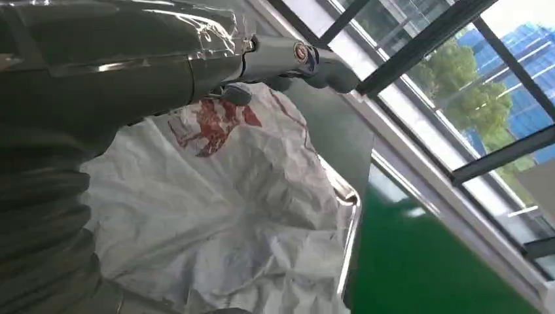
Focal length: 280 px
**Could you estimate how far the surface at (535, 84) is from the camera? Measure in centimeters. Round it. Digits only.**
205

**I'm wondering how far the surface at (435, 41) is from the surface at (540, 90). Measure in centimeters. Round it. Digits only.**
86

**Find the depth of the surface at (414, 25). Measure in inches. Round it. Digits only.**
82

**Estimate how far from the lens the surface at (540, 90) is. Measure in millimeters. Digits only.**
2057

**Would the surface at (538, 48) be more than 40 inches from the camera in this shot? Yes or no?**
Yes.

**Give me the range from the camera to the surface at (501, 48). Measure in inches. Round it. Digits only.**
80

